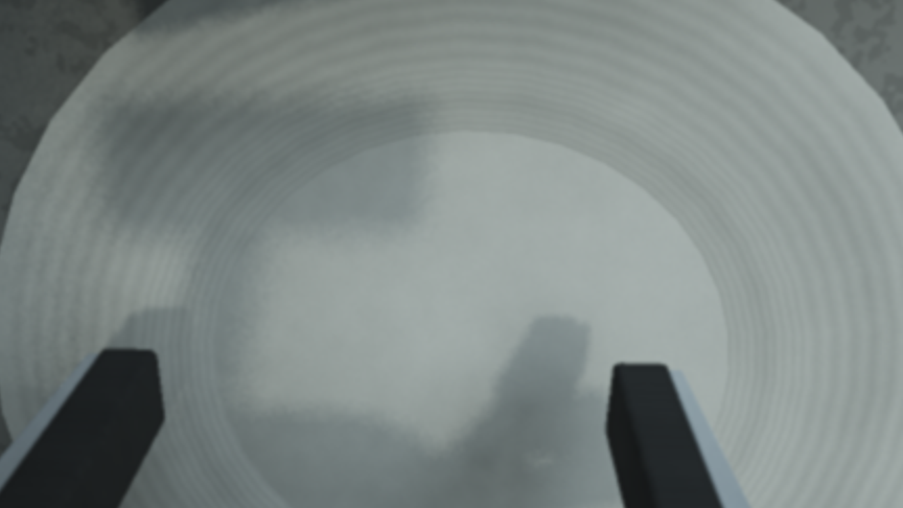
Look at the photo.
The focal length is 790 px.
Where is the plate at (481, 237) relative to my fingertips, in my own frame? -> Right: 1.6 cm, up: 0.8 cm and forward: 4.0 cm.
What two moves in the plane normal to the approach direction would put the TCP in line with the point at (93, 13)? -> Left: 6.0 cm and up: 5.3 cm.
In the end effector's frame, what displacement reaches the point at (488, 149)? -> Right: 1.8 cm, up: 2.7 cm and forward: 4.1 cm.
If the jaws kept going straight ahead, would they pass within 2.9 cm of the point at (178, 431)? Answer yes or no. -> No.
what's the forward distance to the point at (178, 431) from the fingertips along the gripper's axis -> 3.5 cm.
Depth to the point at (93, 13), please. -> 15.3 cm.
